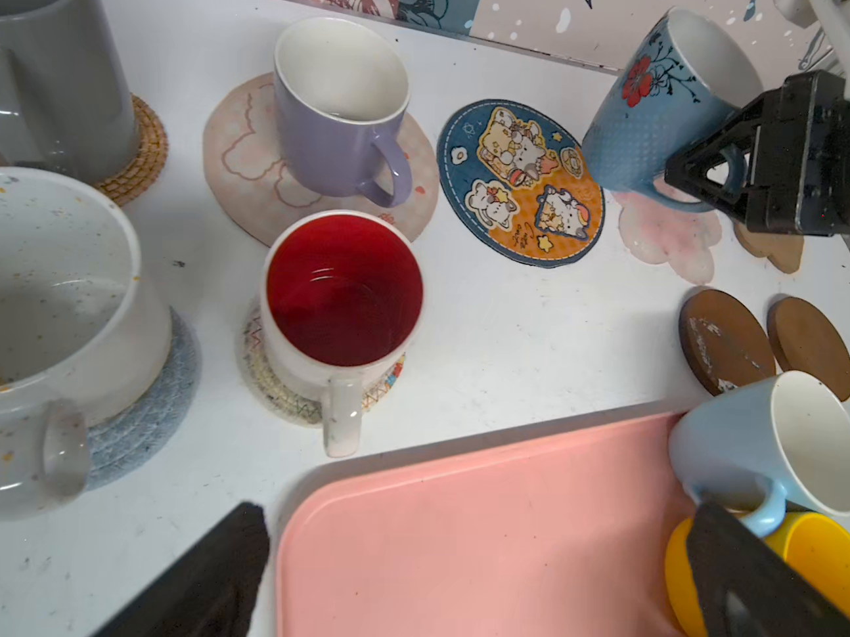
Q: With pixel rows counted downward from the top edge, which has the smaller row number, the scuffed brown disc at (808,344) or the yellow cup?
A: the scuffed brown disc
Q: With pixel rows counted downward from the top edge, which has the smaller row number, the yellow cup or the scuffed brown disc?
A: the scuffed brown disc
